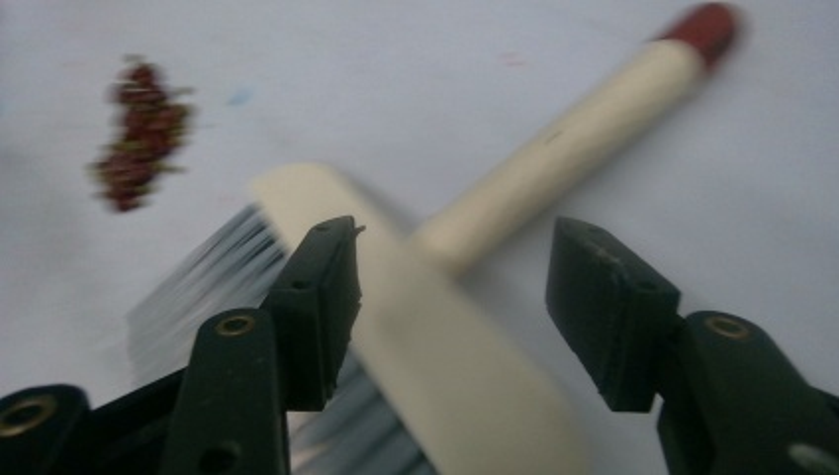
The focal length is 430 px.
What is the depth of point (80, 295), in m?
0.201
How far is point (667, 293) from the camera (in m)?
0.069
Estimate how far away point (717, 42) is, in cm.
16.3
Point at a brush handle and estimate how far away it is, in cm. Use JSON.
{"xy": [648, 86], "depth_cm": 15.7}
